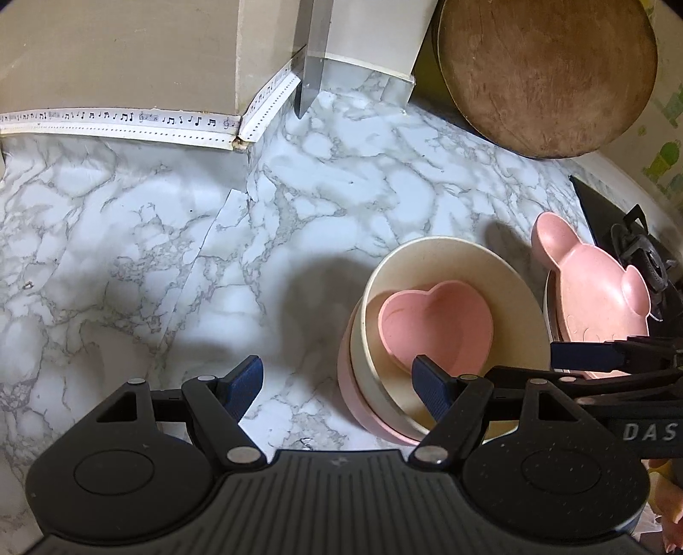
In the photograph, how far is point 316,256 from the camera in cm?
26.5

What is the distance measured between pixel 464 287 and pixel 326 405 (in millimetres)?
119

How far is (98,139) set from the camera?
9.05 inches

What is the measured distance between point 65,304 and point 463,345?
301 millimetres

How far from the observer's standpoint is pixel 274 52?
24.2 cm

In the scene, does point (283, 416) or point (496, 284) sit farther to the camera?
point (283, 416)

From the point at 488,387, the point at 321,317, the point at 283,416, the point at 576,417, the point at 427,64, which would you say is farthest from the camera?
the point at 427,64

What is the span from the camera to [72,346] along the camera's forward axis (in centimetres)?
18.1

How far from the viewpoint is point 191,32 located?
15.7 cm

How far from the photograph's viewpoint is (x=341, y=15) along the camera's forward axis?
1.021 feet

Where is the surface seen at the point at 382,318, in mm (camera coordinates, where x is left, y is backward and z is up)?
(-24, -168, -18)

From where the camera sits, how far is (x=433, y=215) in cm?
32.0

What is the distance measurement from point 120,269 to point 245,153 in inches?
5.61

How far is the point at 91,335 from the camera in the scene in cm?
19.0

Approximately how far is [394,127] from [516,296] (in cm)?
31.7

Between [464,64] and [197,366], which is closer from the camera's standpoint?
[197,366]

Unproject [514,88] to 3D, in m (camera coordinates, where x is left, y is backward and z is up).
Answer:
(-0.253, -0.344, 0.282)
